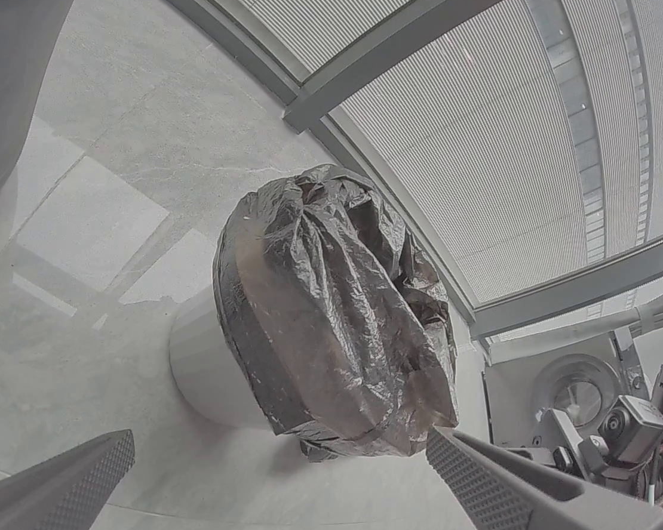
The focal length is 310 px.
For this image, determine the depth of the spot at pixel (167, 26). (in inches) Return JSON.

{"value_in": 20.3}

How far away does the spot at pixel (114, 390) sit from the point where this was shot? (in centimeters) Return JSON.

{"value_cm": 24.1}

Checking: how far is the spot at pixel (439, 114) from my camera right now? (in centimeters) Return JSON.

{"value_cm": 89.0}

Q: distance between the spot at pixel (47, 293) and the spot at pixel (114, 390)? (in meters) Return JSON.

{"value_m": 0.119}

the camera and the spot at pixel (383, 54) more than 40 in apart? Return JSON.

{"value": false}

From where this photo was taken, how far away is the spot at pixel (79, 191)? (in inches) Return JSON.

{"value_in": 11.0}

